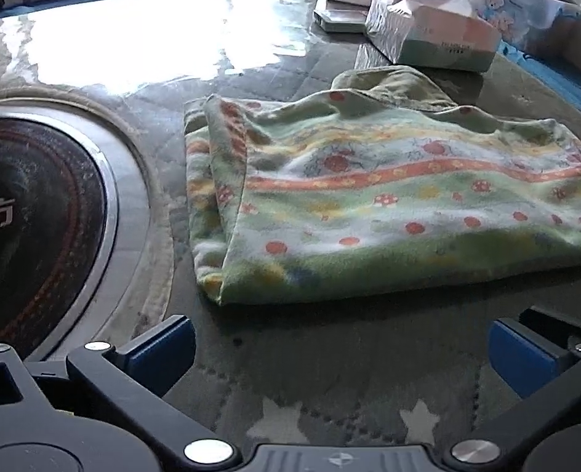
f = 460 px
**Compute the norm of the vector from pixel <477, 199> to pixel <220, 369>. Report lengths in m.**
0.168 meters

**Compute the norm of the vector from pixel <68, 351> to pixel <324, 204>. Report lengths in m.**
0.145 meters

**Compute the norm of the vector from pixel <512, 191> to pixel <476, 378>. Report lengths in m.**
0.124 meters

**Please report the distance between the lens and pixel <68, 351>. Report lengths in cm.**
18.0 centimeters

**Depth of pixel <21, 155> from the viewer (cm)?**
26.3 centimeters

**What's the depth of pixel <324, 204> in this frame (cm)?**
23.6 centimeters

